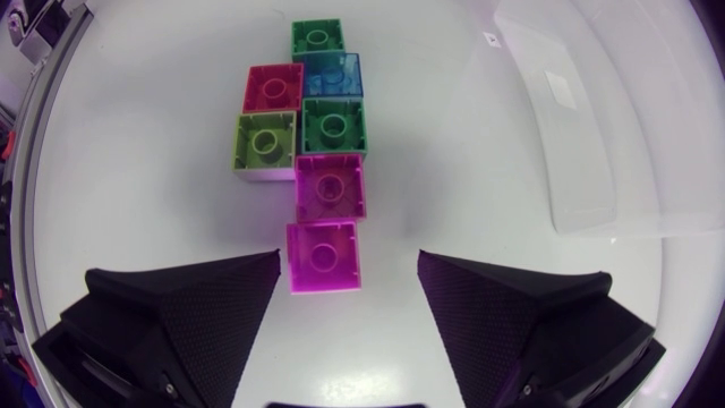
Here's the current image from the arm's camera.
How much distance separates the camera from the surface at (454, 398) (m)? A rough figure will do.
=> 0.12m.
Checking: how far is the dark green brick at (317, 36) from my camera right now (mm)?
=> Roughly 142mm.
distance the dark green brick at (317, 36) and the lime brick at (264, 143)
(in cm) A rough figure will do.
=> They're about 8cm apart.
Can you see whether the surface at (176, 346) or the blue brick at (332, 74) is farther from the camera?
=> The blue brick at (332, 74) is the more distant one.
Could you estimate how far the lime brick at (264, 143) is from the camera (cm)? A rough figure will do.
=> It's 13cm away.
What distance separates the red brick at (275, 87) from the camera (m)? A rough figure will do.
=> The camera is 0.13m from the red brick at (275, 87).
